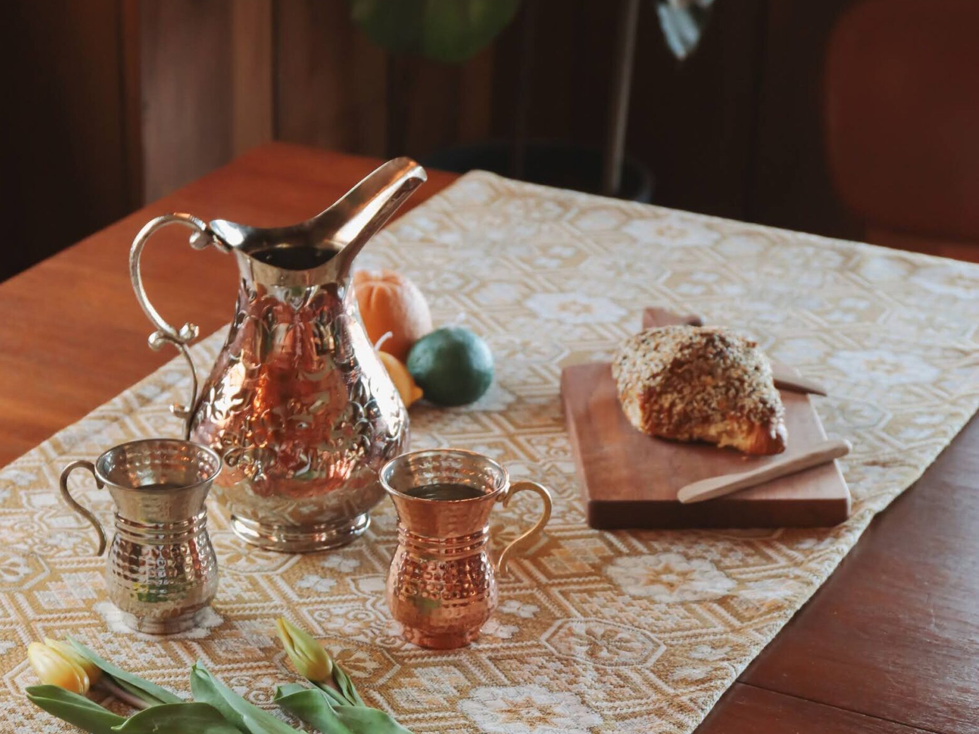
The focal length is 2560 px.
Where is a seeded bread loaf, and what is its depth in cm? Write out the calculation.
Position in the image: (701, 388)
Edge pixels: (615, 359), (783, 419)
Apparent span = sqrt((783 - 615)^2 + (419 - 359)^2) = 178 px
Physical span: about 10.9 cm
Distance = focal length * physical span / apparent span = 2560 * 10.9 / 178 = 156.8 cm
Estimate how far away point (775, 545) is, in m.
1.509
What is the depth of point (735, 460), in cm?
154.7
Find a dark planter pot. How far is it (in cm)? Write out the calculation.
Position in the image: (546, 165)
Edge pixels: (427, 153), (652, 179)
Apparent span = sqrt((652 - 427)^2 + (179 - 153)^2) = 226 px
Physical span: about 26.0 cm
Distance = focal length * physical span / apparent span = 2560 * 26.0 / 226 = 294.5 cm
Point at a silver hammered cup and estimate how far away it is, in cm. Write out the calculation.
Position in the image: (155, 531)
Edge pixels: (144, 440), (168, 633)
Apparent span = sqrt((168 - 144)^2 + (633 - 440)^2) = 194 px
Physical span: about 10.6 cm
Distance = focal length * physical span / apparent span = 2560 * 10.6 / 194 = 139.9 cm
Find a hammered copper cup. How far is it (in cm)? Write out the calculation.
Position in the image: (450, 542)
Edge pixels: (436, 647), (461, 451)
Apparent span = sqrt((461 - 436)^2 + (647 - 451)^2) = 198 px
Physical span: about 10.7 cm
Distance = focal length * physical span / apparent span = 2560 * 10.7 / 198 = 138.3 cm
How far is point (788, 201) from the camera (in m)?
3.243
